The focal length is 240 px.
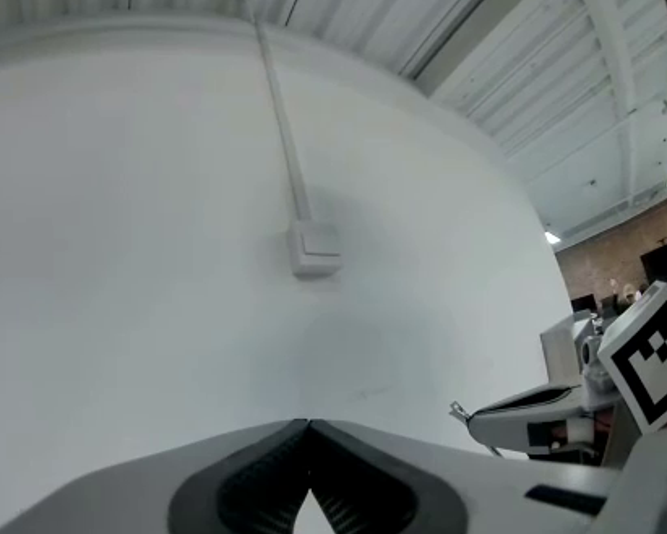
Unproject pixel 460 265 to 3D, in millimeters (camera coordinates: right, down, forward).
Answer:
(372, -11, 695)

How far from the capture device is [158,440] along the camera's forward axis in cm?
21.4

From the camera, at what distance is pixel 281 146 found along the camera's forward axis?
0.53 meters

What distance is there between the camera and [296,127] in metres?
0.58

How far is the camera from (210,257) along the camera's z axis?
351 mm

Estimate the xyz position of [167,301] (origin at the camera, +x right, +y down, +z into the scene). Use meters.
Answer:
(-0.229, 0.043, 0.294)

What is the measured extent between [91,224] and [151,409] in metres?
0.29

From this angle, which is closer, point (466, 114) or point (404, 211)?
point (404, 211)

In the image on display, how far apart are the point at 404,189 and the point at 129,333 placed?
28.42 inches

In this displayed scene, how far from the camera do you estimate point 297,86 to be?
683 millimetres

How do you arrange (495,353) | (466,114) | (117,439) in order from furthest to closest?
(466,114) > (495,353) > (117,439)

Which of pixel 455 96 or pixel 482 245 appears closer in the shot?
pixel 482 245

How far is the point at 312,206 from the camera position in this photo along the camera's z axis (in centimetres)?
49.3

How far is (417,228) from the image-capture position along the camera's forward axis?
2.139ft

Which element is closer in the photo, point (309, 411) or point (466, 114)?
point (309, 411)

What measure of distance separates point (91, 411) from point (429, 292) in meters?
0.67

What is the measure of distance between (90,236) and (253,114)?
44.9 cm

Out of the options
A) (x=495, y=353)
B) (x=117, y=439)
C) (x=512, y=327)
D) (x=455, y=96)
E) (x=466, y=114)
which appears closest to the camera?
(x=117, y=439)

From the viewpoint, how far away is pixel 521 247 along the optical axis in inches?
43.62

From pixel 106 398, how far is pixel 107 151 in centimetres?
42.0

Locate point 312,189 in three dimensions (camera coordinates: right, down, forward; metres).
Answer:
(-0.043, -0.166, 0.516)

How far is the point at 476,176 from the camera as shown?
112.2 centimetres

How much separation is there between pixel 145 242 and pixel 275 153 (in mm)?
328
